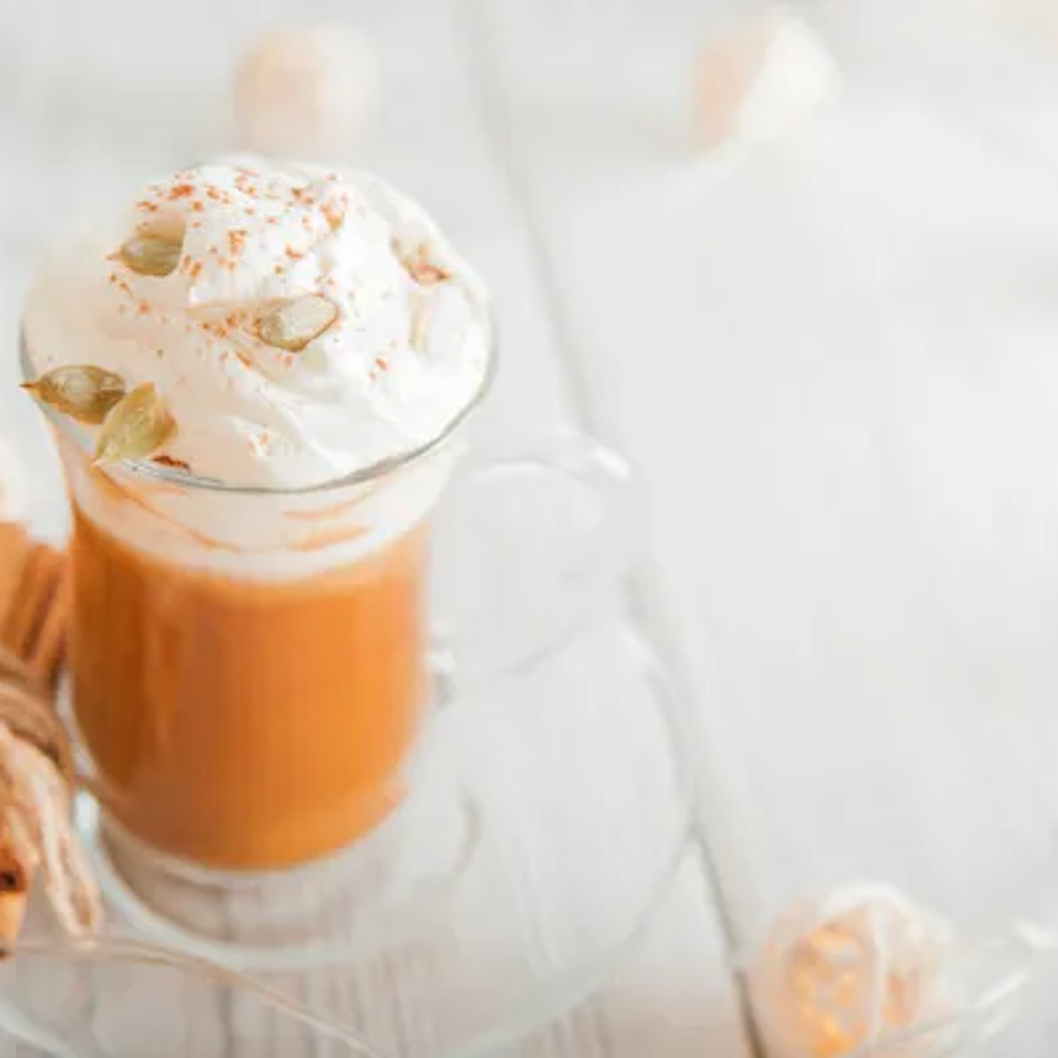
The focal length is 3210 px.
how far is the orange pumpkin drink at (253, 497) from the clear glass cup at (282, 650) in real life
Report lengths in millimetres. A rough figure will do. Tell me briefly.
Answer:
roughly 42 millimetres
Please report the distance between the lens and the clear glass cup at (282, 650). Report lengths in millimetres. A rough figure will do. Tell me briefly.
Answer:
Roughly 526 millimetres.
